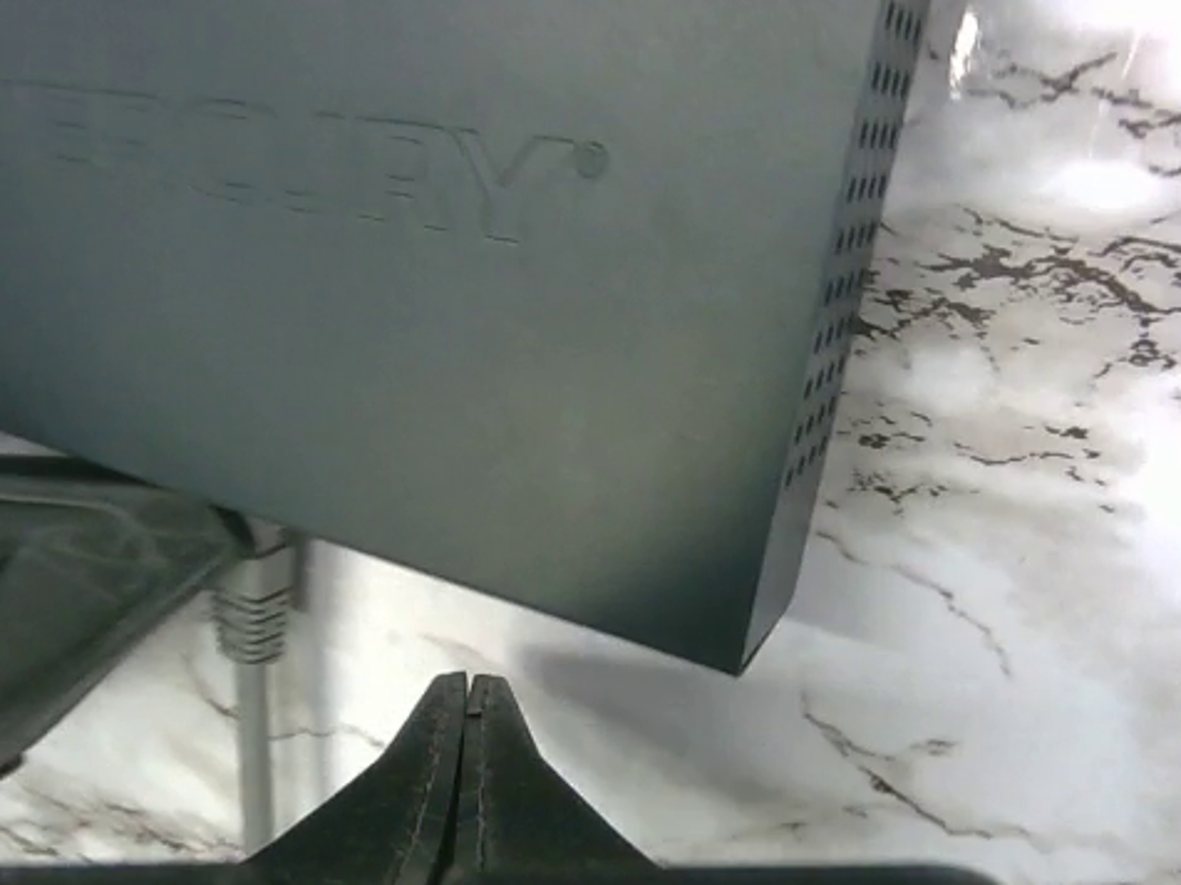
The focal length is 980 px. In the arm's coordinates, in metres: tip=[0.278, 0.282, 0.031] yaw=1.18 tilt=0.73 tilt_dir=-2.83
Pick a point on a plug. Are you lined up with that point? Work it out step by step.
Plug: pixel (256, 591)
Going straight down, the gripper lands at: (516, 664)
Error right in the picture ≈ -0.044 m
Error up in the picture ≈ 0.010 m
Picture right, in the arm's axes = (cos(yaw), sin(yaw)) = (cos(1.18), sin(1.18)) = (0.381, 0.925)
Picture up, in the arm's axes = (-sin(yaw), cos(yaw)) = (-0.925, 0.381)
Move = error right × picture right + error up × picture up = -0.044 × (0.381, 0.925) + 0.010 × (-0.925, 0.381) = (-0.026, -0.037) m
Target = tip + move = (0.278, 0.282) + (-0.026, -0.037) = (0.252, 0.245) m
Length of the move = √((-0.026)² + (-0.037)²) = 0.045 m
Lined up (within 0.02 m)? 0.045 ≥ 0.02, so no
